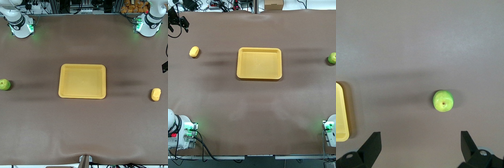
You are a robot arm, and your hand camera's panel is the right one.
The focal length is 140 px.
- What's the camera's distance to the point at (446, 49)? (Unit: mm)
- 513 mm.
- What's the distance to the point at (489, 146) from the camera position? (Unit: mm)
- 571 mm.
- Find which of the apple seen at (443, 100) and the point at (354, 154) lies farther from the camera.
- The apple seen at (443, 100).
- Tell me the distance between the camera and the point at (440, 60). (Unit: mm)
- 524 mm.
- Estimate the distance between the camera and the point at (464, 160). (Unit: mm)
- 598 mm.
- Looking at this photo, what's the depth of the point at (361, 134)? (Unit: mm)
- 627 mm.
- What distance is the point at (405, 143) from the camera at? (Unit: mm)
- 613 mm.
- Give an estimate of the distance between the apple seen at (443, 100) and the point at (464, 160). (Unit: mm)
- 329 mm.
